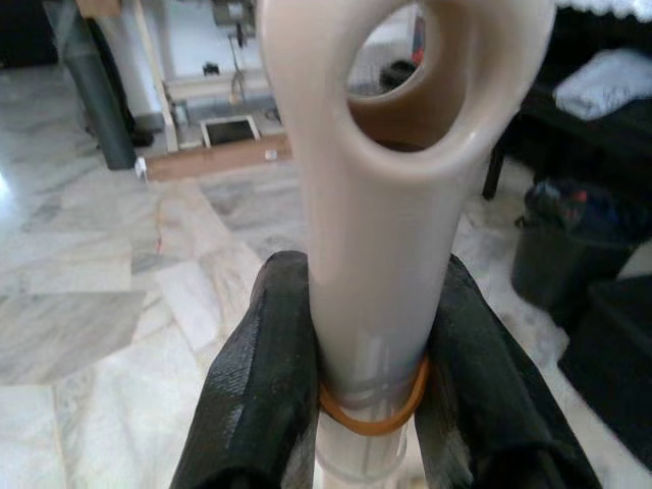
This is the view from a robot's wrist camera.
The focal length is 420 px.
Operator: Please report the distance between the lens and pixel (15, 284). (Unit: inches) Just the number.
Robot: 46.3
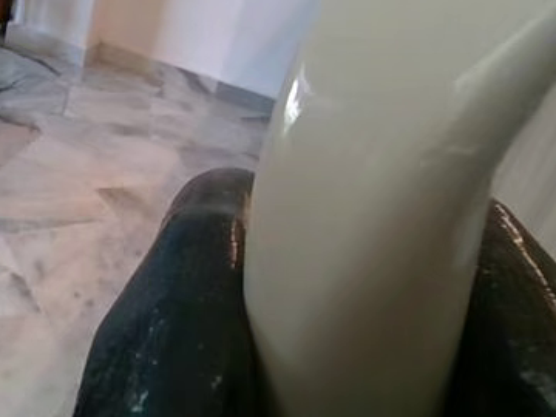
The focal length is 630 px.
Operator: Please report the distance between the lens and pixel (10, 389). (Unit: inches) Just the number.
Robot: 38.4
